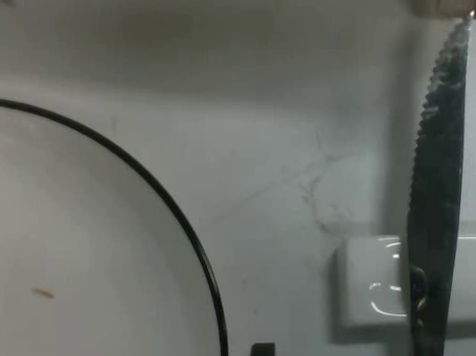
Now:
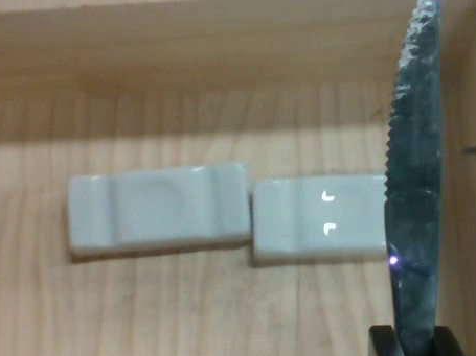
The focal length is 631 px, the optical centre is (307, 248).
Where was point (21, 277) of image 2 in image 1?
out of view
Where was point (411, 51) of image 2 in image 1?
moved
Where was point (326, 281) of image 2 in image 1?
out of view
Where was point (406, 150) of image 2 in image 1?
moved
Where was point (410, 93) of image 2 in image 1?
moved
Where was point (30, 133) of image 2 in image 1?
out of view
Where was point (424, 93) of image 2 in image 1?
moved
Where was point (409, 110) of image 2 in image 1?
moved
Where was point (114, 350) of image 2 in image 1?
out of view
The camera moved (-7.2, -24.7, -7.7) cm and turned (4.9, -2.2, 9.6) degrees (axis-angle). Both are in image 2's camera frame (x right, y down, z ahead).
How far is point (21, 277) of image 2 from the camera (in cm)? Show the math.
Match in image 1: out of view, so can't triangulate
Estimated depth ≈ 36.6 cm
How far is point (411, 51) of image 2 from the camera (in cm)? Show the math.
Match in image 1: it moved, so can't triangulate
Estimated depth ≈ 17.0 cm
